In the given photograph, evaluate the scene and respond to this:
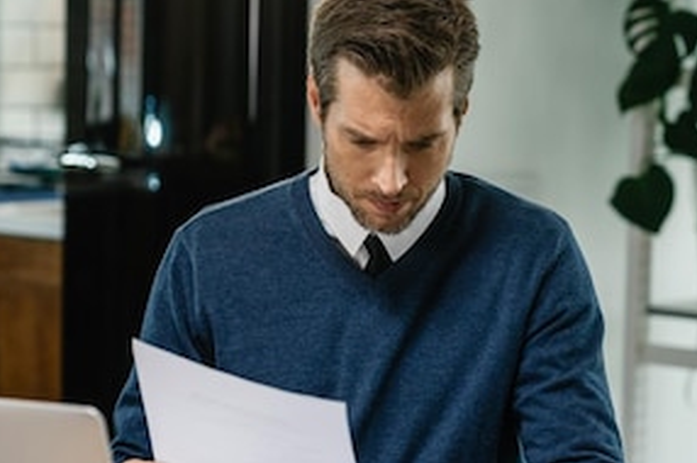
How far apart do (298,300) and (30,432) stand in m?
0.74

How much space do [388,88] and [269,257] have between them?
9.4 inches

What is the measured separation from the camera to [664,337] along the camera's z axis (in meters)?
4.03

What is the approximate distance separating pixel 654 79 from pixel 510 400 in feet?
5.16

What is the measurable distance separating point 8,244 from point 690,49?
1678 mm

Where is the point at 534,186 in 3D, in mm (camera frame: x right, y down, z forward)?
(374, -90, 3726)

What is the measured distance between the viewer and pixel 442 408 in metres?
2.07

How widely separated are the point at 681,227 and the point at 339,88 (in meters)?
2.06

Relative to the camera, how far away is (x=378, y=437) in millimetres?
2068

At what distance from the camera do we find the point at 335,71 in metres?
2.12

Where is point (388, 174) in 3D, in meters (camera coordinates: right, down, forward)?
(0.05, -0.06, 2.09)

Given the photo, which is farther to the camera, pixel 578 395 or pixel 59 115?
pixel 59 115

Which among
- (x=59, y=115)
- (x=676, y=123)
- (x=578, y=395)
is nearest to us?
(x=578, y=395)

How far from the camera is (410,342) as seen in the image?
2093mm

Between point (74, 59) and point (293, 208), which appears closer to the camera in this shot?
point (293, 208)

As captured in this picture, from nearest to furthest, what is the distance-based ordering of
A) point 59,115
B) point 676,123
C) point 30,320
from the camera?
1. point 676,123
2. point 30,320
3. point 59,115

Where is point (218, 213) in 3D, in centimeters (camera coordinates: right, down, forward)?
(-15, -2, 219)

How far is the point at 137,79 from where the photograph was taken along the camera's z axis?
12.3 ft

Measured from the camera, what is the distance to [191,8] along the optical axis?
3662mm

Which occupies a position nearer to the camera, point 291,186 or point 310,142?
point 291,186

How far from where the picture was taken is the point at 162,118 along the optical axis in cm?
369

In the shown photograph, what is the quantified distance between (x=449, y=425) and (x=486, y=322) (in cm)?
13

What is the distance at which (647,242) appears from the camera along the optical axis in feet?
12.0
